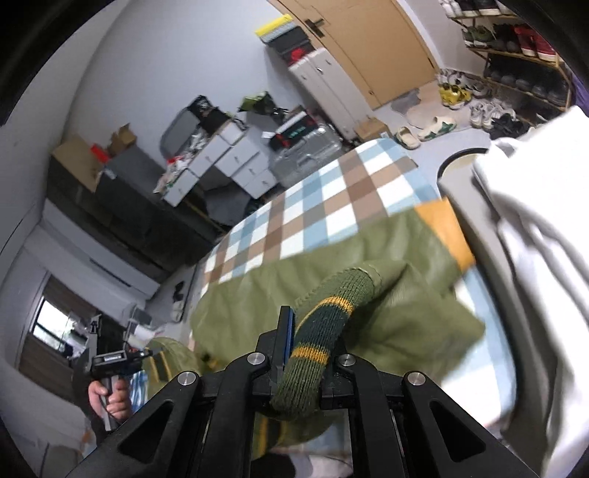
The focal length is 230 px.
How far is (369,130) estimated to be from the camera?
46.41 inches

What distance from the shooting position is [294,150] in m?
1.293

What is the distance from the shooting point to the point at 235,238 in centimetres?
76.4

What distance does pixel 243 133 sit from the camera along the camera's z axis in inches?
58.23

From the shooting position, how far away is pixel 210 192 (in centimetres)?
211.1

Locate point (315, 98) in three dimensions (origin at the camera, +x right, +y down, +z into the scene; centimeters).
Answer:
(8.7, -99.6, 121.2)

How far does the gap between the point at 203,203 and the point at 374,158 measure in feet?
6.686

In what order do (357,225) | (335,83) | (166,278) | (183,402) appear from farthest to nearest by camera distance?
(166,278)
(335,83)
(357,225)
(183,402)

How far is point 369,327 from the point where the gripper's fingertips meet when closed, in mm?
63

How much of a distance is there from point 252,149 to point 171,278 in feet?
6.640

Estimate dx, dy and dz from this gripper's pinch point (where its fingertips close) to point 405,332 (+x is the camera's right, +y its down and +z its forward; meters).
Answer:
(0.079, 0.025, 0.027)

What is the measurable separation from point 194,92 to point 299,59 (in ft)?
3.369

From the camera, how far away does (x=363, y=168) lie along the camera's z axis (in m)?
0.521

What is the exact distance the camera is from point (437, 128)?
38.27 inches

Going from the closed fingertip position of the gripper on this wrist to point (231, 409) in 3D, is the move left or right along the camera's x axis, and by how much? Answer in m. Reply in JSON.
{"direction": "left", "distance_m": 0.022}

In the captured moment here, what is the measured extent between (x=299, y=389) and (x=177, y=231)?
2.347m

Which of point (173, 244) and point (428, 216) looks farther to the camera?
point (173, 244)

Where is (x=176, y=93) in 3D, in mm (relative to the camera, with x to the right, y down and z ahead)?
(-1147, -1454, 1447)

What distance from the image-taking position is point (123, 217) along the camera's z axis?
1.832 metres

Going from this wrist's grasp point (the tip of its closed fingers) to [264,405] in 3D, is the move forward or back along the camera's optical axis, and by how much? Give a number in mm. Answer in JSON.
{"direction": "back", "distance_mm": 61}

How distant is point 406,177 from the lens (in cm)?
40.5

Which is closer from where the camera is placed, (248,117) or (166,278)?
(248,117)

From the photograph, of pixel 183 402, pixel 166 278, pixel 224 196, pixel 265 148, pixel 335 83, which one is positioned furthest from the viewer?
pixel 166 278

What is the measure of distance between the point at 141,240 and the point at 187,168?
46.82 inches

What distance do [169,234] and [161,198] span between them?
0.407 metres

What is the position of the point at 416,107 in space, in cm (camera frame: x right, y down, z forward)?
(85.6, -109.4, 129.0)
